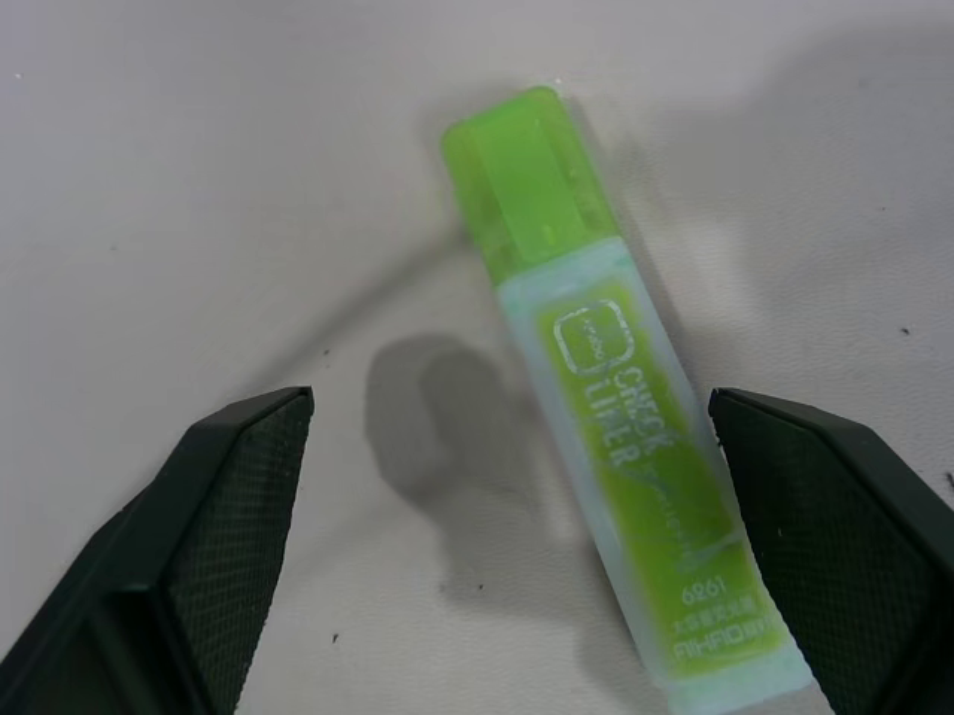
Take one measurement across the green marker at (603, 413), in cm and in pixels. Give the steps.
Physical span ≈ 2.4 cm
Endpoints: (554, 434), (686, 380)
Span in pixels = sqrt((686 - 554)^2 + (434 - 380)^2) = 143 px
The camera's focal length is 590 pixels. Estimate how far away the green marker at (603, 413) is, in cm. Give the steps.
Depth = focal length * physical span / span in pixels = 590 * 2.4 / 143 = 9.9 cm
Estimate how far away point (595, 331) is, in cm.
9.9
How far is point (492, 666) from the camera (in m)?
0.107
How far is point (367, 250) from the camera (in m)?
0.123
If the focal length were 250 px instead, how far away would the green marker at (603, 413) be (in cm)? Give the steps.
Depth = focal length * physical span / span in pixels = 250 * 2.4 / 143 = 4.2 cm
